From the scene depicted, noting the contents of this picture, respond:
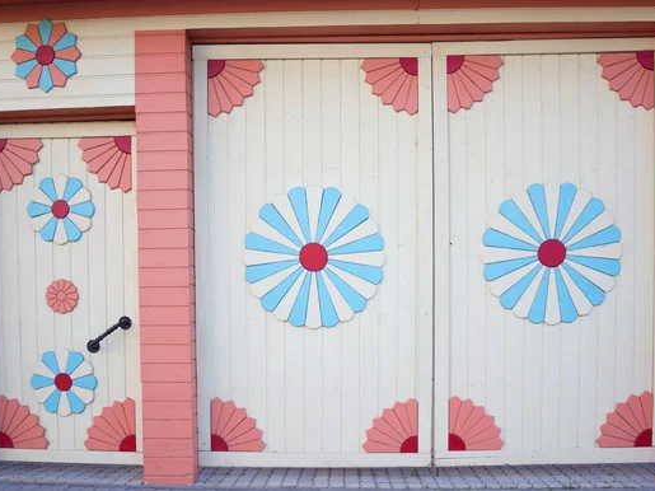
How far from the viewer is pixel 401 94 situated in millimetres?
3557

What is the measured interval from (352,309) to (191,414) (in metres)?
1.26

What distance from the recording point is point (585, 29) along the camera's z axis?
11.5ft

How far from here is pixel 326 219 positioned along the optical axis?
11.7ft

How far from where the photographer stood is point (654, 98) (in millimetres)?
3556

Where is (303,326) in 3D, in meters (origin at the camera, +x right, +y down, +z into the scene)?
(-0.17, 0.55, 3.60)

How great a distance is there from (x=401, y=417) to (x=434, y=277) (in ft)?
3.22

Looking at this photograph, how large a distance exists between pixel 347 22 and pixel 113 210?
6.66ft

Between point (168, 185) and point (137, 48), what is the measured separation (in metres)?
0.92

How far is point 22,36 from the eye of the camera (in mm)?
3500

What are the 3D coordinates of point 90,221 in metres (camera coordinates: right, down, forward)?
(-1.65, -0.16, 3.67)

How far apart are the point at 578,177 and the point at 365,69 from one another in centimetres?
161

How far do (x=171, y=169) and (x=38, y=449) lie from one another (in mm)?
2215

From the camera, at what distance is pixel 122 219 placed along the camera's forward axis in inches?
144

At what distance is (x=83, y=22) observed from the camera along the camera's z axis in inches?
137

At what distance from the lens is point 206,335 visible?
11.8ft

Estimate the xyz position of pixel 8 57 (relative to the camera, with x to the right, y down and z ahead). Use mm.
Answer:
(-2138, -1256, 3519)

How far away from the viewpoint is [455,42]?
11.7 ft
